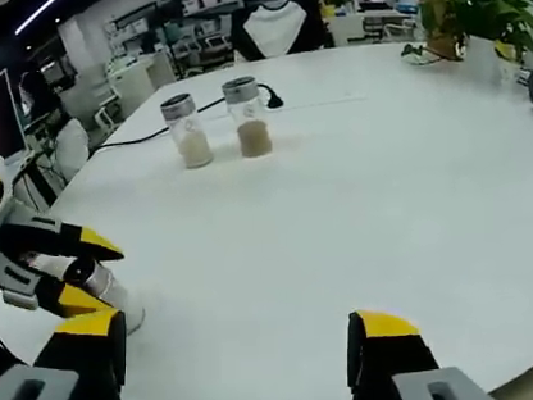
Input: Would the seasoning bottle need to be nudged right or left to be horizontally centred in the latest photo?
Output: right
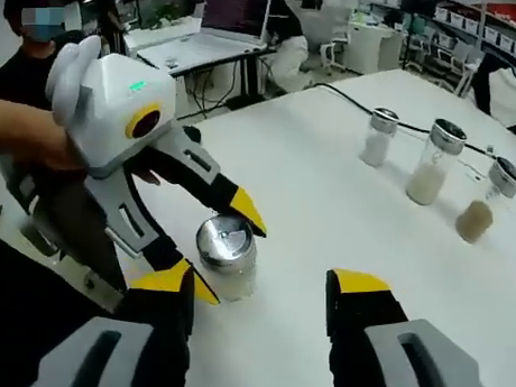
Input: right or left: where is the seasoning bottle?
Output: right
